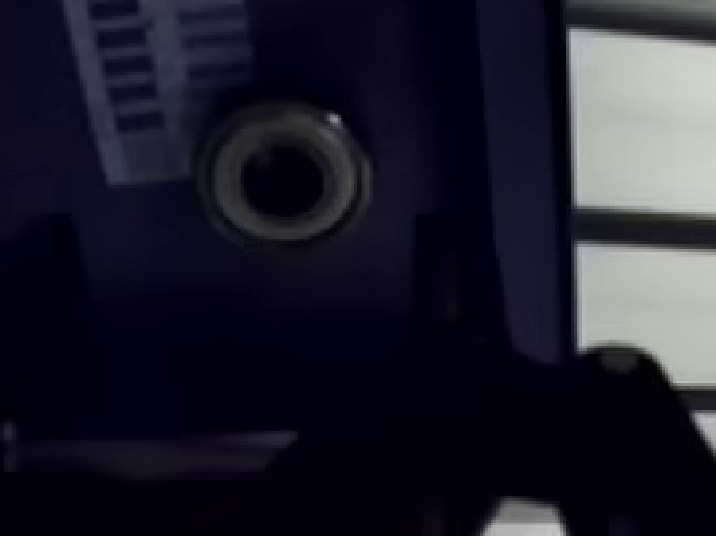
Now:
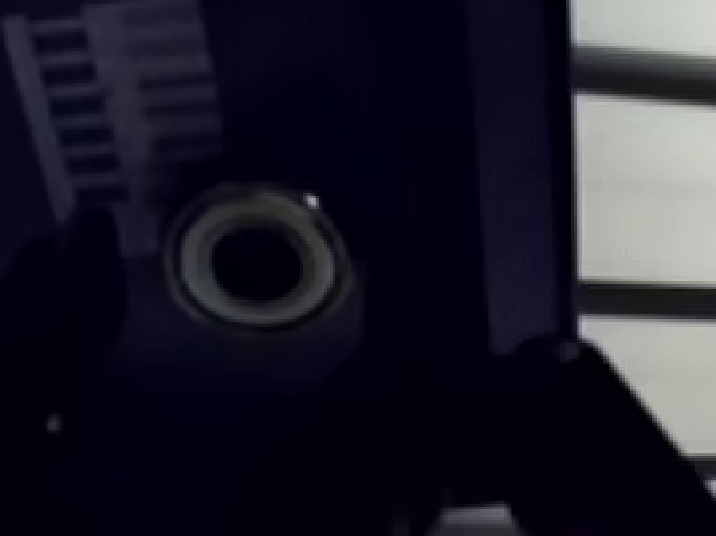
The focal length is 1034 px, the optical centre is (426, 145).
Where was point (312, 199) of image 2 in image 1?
[334, 118]
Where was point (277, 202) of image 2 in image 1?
[302, 121]
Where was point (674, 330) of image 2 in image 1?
[666, 259]
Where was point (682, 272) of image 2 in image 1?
[672, 200]
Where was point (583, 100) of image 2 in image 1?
[577, 35]
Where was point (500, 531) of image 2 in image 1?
hidden
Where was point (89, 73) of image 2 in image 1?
[133, 7]
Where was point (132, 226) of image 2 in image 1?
[168, 150]
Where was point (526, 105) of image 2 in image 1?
[527, 25]
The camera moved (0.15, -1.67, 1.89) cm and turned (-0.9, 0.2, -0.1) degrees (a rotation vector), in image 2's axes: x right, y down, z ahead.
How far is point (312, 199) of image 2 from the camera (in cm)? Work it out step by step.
Same point in image 1: (334, 118)
Lens distortion: small
Corrected for the turn = (334, 118) rotated by (0.9, -0.2, 0.1) degrees = (330, 102)
Parallax in y = 102 - 199 = -97 px
Pixels from centre = 102 - 145 = -43 px
Depth = (focal length · move down - pixels from centre · move ahead) / parallax = (1034 · (-1.67) - (-43) · 1.89) / (-97) = (-1726.78 - (-81.27)) / (-97) = -1645.51 / (-97) = 17.0 cm
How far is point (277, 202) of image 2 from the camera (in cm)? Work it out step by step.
Same point in image 1: (302, 121)
Lens distortion: small
Corrected for the turn = (302, 121) rotated by (0.9, -0.2, 0.1) degrees = (298, 105)
Parallax in y = 105 - 202 = -97 px
Pixels from centre = 105 - 145 = -40 px
Depth = (focal length · move down - pixels from centre · move ahead) / parallax = (1034 · (-1.67) - (-40) · 1.89) / (-97) = (-1726.78 - (-75.6)) / (-97) = -1651.18 / (-97) = 17.0 cm
